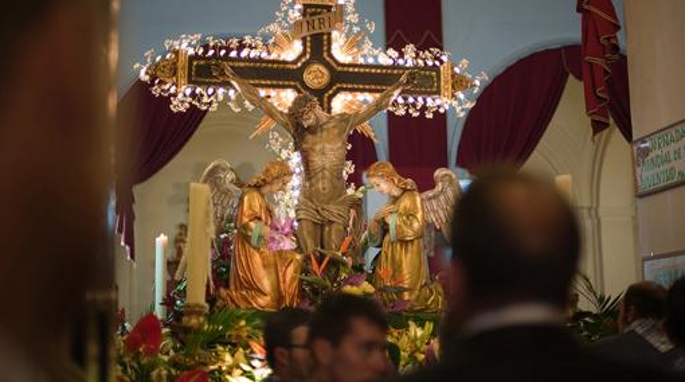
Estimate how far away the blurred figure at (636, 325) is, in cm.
286.7
